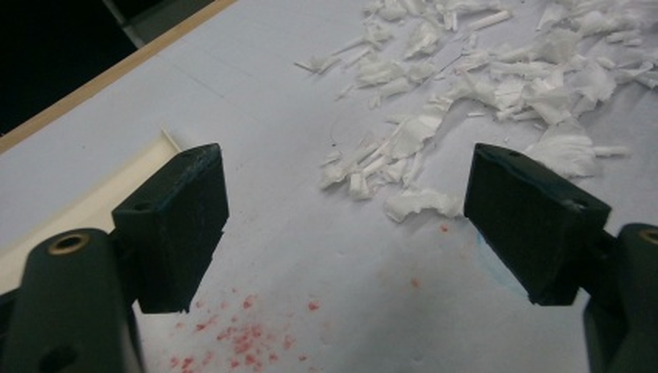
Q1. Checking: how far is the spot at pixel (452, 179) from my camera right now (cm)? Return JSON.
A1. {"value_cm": 16.7}

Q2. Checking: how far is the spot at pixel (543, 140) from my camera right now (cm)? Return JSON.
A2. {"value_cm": 16.1}

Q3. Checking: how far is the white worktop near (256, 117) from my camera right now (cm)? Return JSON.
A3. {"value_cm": 24.2}

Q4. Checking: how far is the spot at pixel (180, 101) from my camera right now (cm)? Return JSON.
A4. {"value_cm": 28.5}

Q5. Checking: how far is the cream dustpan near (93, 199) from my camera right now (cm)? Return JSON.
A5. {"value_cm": 23.2}

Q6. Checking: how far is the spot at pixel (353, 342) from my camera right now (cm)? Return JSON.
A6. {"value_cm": 13.4}

